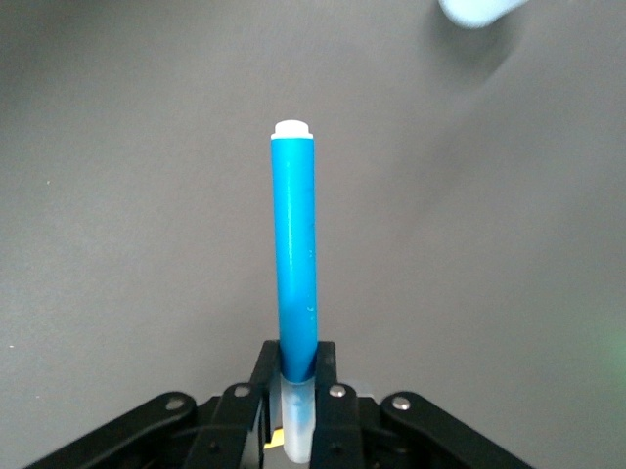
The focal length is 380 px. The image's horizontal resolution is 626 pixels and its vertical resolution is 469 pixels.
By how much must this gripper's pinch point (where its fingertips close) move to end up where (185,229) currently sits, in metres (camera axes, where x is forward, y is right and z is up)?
(0.206, -0.117, 0.066)

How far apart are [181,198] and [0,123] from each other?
16.4cm

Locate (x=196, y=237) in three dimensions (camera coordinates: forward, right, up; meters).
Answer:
(0.373, -0.118, -0.002)

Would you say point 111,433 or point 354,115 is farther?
point 354,115

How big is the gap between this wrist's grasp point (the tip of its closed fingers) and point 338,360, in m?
0.270

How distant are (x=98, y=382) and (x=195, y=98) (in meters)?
0.302

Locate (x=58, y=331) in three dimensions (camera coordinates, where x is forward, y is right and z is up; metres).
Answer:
(0.369, -0.254, -0.095)

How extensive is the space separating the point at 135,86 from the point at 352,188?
224 millimetres

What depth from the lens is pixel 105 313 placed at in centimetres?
37.3

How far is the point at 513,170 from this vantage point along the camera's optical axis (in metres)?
0.412

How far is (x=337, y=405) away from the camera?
0.110 m

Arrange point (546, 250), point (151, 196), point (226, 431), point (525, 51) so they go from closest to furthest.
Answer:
point (226, 431)
point (151, 196)
point (525, 51)
point (546, 250)

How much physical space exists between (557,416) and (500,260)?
235mm

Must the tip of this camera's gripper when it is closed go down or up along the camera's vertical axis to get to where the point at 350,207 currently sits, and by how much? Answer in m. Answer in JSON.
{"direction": "up", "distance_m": 0.089}

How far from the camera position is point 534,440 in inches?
19.02

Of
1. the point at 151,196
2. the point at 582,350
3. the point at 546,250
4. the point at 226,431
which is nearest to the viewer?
the point at 226,431

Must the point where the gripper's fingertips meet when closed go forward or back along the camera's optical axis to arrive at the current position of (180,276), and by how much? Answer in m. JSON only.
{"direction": "forward", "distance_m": 0.213}

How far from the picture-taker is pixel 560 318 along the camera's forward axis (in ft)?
1.497

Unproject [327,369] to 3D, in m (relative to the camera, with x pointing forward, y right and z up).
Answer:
(0.134, 0.004, -0.048)

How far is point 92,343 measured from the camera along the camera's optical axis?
1.234ft

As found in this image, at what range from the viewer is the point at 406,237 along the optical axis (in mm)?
406

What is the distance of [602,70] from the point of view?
0.407m

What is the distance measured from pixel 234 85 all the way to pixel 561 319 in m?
0.459

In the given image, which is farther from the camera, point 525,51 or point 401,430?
point 525,51

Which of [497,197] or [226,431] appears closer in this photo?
[226,431]

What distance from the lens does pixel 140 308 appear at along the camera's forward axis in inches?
14.84

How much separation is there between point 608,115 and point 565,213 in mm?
116
